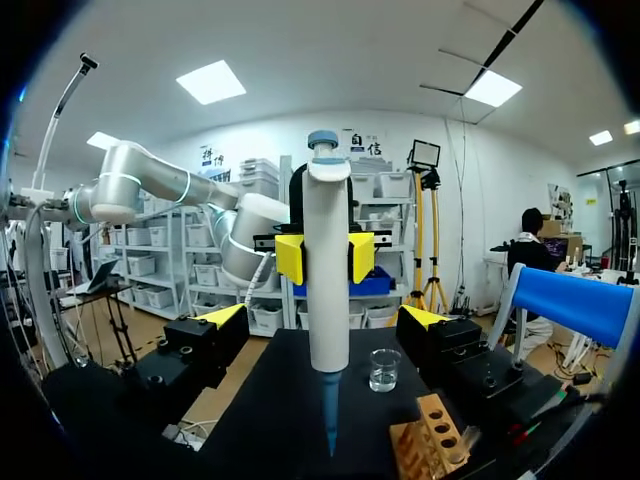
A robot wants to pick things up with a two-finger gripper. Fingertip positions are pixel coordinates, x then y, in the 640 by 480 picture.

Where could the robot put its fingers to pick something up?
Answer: [[364, 367], [404, 368]]

